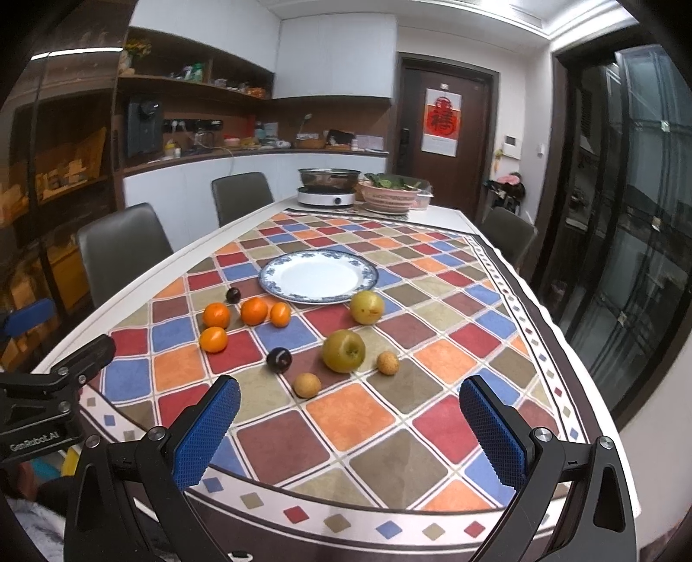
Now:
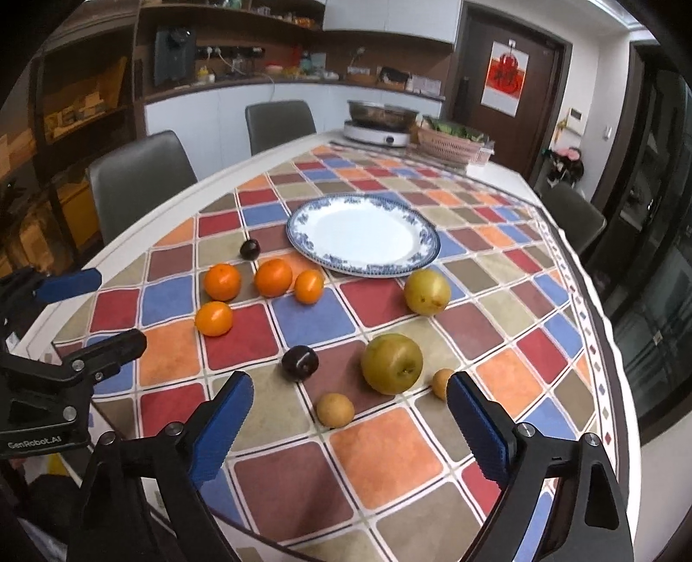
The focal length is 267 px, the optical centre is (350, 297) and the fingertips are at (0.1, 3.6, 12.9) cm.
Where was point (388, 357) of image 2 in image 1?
[338, 342]
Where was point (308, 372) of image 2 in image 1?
[285, 365]
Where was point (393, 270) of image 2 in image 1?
[341, 298]
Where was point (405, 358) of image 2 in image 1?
[350, 342]
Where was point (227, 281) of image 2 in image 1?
[221, 314]
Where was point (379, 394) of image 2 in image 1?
[338, 374]
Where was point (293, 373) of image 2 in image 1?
[274, 366]
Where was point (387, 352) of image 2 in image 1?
[336, 339]
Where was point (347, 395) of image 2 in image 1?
[314, 373]
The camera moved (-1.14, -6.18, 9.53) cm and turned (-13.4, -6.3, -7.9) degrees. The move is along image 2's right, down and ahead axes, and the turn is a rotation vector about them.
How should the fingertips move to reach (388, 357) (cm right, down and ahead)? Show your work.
Same point in image 1: (338, 342)
Lens distortion: small
Without the rotation = (338, 342) rotated by (13.4, 6.3, 7.9) degrees = (366, 279)
Shift in y = 279 - 357 = -78 px
Pixels from centre = 279 - 297 = -18 px
Depth = (focal length * move down - pixels from centre * move ahead) / shift = (267 * (-6.18) - (-18) * 9.53) / (-78) = (-1650.06 - (-171.54)) / (-78) = -1478.52 / (-78) = 19.0 cm
Right of the camera = (x - centre x) * depth / focal length = (388 - 350) * 19.0 / 267 = 2.7 cm
Down from the camera = (y - centre y) * depth / focal length = (357 - 297) * 19.0 / 267 = 4.3 cm
From the fingertips = (right, down, depth) - fingertips = (2.7, 4.3, 19.0) - (0.1, 3.6, 12.9) = (2.6, 0.7, 6.1) cm
Between the fingers? no
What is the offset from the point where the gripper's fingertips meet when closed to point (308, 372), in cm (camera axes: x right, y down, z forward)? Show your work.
Same point in image 1: (285, 365)
Lens distortion: small
Without the rotation = (285, 365) rotated by (13.4, 6.3, 7.9) degrees = (313, 293)
Shift in y = 293 - 372 = -79 px
Pixels from centre = 293 - 297 = -4 px
Depth = (focal length * move down - pixels from centre * move ahead) / shift = (267 * (-6.18) - (-4) * 9.53) / (-79) = (-1650.06 - (-38.12)) / (-79) = -1611.94 / (-79) = 20.4 cm
Right of the camera ≈ -3.3 cm
Down from the camera ≈ 5.9 cm
From the fingertips = (right, down, depth) - fingertips = (-3.3, 5.9, 20.4) - (0.1, 3.6, 12.9) = (-3.4, 2.3, 7.5) cm
Between the fingers? no
